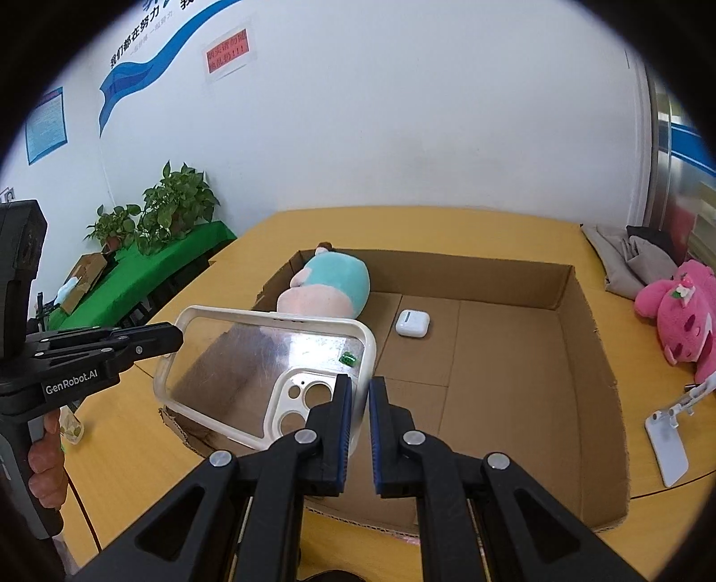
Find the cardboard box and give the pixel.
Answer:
[595, 340]

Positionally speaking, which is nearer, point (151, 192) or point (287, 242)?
point (287, 242)

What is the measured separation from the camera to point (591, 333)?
234 mm

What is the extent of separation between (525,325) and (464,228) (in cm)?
38.7

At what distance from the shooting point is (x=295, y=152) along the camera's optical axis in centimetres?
84.6

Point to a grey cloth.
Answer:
[627, 255]

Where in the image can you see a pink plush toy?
[680, 309]

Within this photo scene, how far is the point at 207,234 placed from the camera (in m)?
1.101

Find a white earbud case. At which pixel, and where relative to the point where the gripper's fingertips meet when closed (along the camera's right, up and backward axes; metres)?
(412,323), offset (0.071, 0.018, -0.241)

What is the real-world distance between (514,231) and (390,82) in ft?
1.841

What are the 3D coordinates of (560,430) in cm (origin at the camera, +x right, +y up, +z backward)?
(22.1, -13.3, -22.2)

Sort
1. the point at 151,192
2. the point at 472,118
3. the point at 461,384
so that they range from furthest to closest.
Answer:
the point at 151,192 > the point at 472,118 > the point at 461,384

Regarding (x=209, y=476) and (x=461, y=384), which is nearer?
(x=209, y=476)

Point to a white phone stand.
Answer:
(671, 430)

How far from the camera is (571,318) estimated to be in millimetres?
302

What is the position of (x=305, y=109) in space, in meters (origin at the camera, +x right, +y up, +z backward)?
(-0.178, 0.667, -0.728)

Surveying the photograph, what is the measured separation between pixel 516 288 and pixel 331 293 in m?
0.276

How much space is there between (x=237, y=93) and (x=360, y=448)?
3.844 feet

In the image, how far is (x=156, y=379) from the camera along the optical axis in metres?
0.153

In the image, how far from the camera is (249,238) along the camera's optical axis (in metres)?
0.829

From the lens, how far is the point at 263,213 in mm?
1065

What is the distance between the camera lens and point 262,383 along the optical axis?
14.0 cm
